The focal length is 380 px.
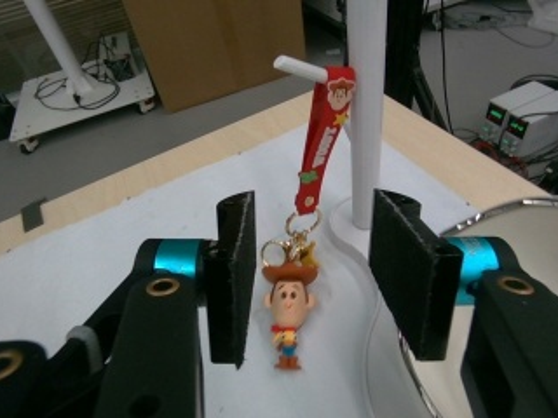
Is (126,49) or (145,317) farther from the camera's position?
(126,49)

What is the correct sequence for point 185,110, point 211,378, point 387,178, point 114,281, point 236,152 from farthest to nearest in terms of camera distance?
point 185,110
point 236,152
point 387,178
point 114,281
point 211,378

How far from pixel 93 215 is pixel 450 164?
359 millimetres

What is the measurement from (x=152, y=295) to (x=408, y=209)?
0.06 metres

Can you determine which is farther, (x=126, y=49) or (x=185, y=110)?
(x=126, y=49)

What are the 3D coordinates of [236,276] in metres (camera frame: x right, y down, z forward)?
(-0.009, 0.014, 0.079)

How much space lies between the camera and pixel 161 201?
1.263 feet

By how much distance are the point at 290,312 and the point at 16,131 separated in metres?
1.97

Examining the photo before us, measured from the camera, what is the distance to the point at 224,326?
0.08 meters

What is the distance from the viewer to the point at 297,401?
23.3 cm

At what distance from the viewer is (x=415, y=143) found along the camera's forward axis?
39.2 cm

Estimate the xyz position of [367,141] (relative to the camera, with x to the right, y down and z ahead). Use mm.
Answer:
(57, -44, 248)

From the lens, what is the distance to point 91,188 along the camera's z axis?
44.5cm

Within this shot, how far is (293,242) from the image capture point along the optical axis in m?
0.29

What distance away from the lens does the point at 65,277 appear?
0.33 m

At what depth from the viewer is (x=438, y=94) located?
160.7 cm

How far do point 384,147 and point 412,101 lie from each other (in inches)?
39.08

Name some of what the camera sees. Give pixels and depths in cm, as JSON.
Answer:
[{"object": "white stand", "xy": [363, 114], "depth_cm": 23.3}, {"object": "keychain", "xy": [290, 317], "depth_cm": 25.3}, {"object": "red strap", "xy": [321, 141], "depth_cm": 23.9}]
